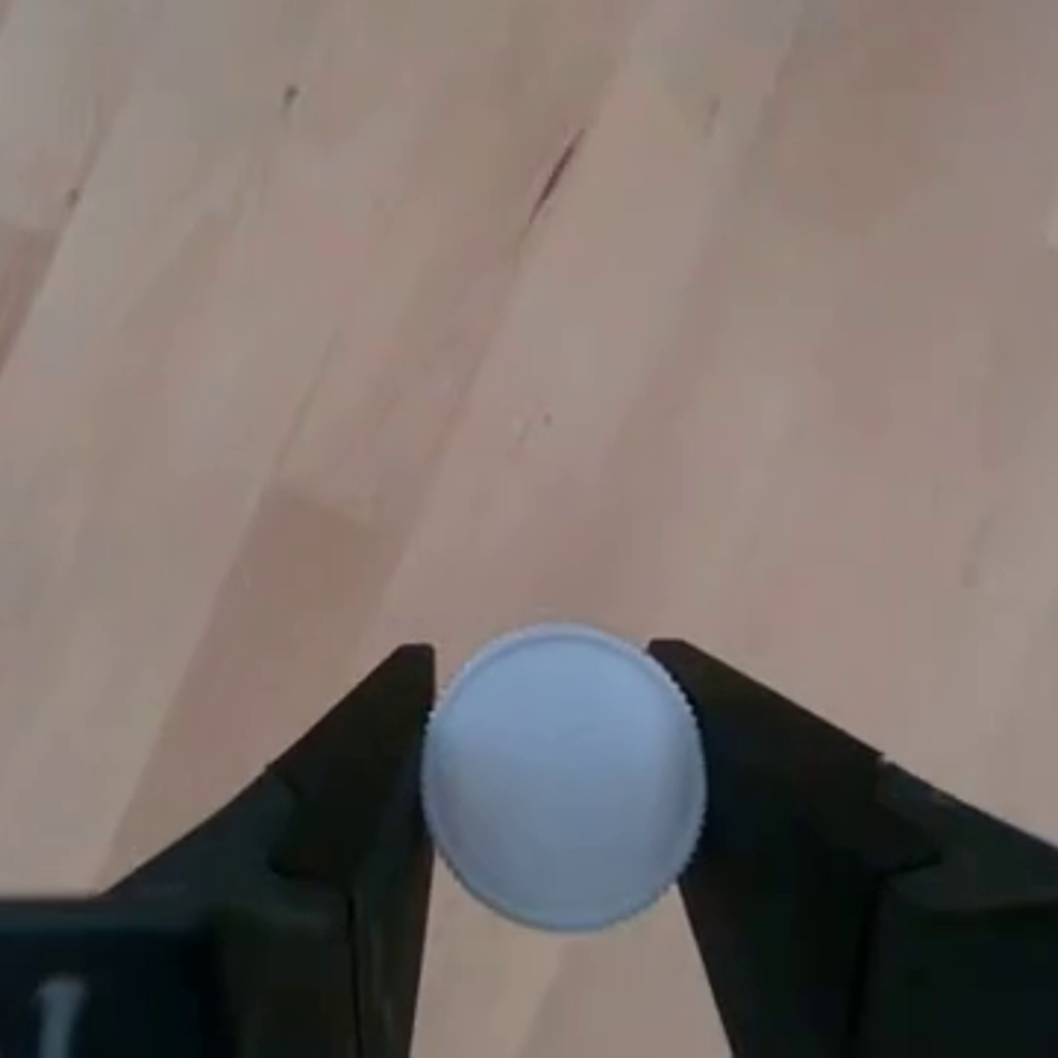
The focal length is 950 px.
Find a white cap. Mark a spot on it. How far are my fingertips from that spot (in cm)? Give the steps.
Where the fingertips would meet: pixel (557, 688), depth: about 10.9 cm
White cap: pixel (562, 747), depth: about 8.9 cm
Ahead = object depth - fingertip depth = 8.9 - 10.9 = -2.0 cm
Right of the fingertips: about -0.1 cm
Down from the fingertips: about 0.2 cm
Distance = sqrt(ahead^2 + right^2 + down^2) = sqrt((-2.0)^2 + (-0.1)^2 + 0.2^2) = 2.0 cm
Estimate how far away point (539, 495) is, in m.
0.292
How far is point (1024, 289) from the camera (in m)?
0.286
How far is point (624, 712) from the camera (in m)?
0.090
